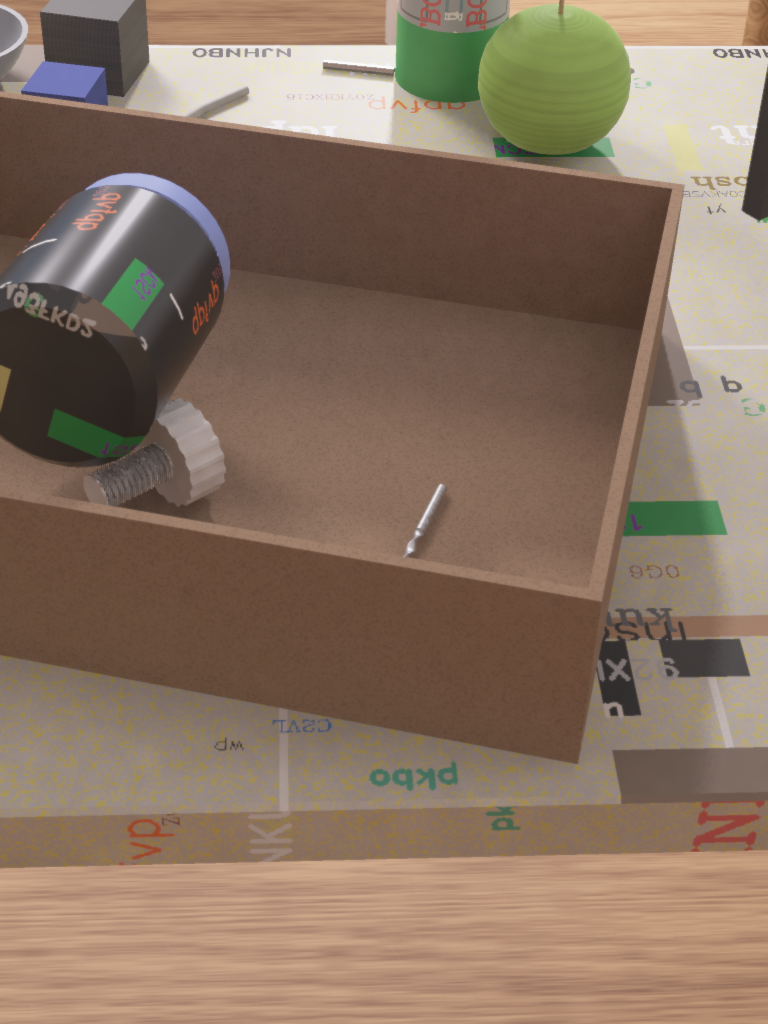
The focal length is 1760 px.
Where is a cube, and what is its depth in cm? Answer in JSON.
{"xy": [98, 38], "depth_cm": 91.7}
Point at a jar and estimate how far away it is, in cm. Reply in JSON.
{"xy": [106, 318], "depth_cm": 60.2}
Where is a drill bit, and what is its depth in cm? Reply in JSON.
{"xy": [426, 519], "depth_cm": 67.2}
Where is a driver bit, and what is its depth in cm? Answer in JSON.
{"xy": [358, 67], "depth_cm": 96.3}
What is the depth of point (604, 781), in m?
0.583
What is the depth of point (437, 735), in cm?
59.6
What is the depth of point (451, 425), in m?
0.723
